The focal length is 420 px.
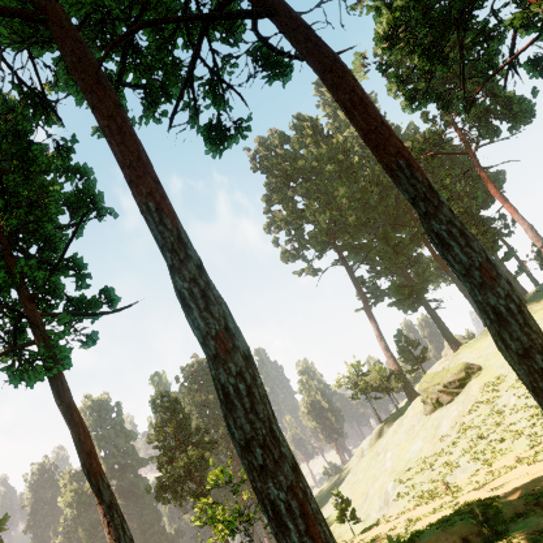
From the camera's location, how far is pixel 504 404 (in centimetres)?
2967

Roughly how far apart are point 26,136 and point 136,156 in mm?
6141

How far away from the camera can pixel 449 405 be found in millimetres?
37478

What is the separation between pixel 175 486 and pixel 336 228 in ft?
127

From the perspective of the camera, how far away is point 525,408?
26.8m

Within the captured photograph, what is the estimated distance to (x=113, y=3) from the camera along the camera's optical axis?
9.15 metres

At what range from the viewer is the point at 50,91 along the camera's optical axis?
49.9 feet

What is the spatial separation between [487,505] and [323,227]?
51956 millimetres

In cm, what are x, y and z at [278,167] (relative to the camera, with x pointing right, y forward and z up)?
(74, 6929, 1591)

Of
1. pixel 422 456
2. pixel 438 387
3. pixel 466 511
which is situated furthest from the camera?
pixel 438 387

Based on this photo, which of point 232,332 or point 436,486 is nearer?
point 232,332

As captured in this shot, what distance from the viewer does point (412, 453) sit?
118 ft

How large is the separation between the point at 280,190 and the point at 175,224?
61.0 m

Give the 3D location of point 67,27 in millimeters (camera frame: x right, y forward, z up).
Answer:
(-4119, 8826, 4773)

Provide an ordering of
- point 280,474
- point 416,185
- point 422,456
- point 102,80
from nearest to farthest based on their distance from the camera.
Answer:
point 280,474 < point 416,185 < point 102,80 < point 422,456

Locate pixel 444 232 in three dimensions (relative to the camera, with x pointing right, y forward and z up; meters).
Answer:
(2.65, 6.80, 0.54)

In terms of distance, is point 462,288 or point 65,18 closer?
point 65,18

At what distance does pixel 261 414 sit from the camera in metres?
5.90

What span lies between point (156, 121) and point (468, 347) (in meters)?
47.1

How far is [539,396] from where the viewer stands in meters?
5.81

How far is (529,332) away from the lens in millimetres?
5988

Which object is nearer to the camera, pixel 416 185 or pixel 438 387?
pixel 416 185

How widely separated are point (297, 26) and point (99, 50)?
555cm
